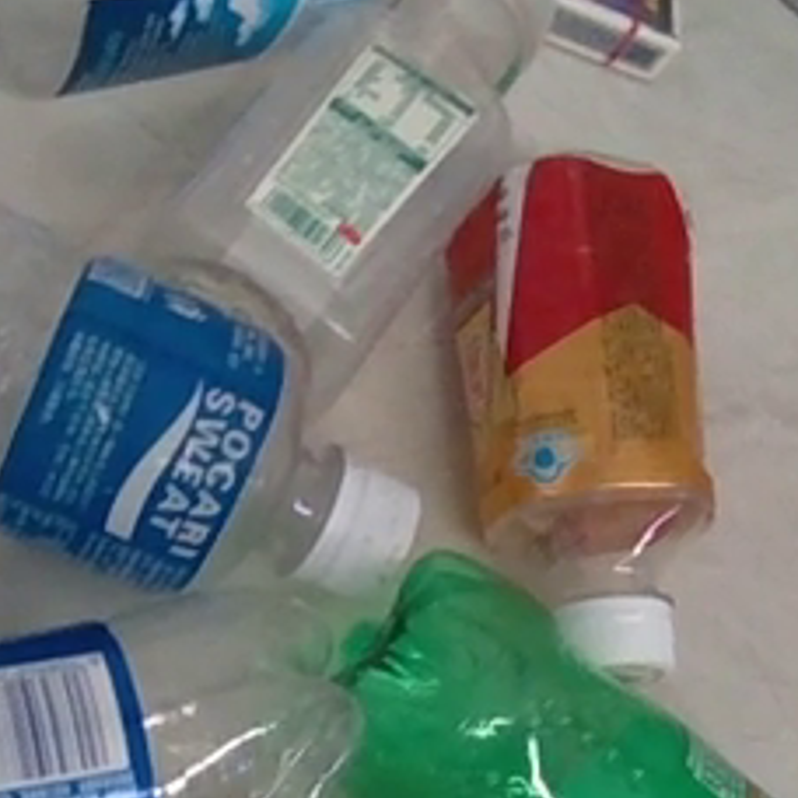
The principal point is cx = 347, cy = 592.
Q1. What is the camera-relative position of the green bottle, in centimetres, with the axes x right, y up, z backward?
A1. 4.8, -4.3, -29.2

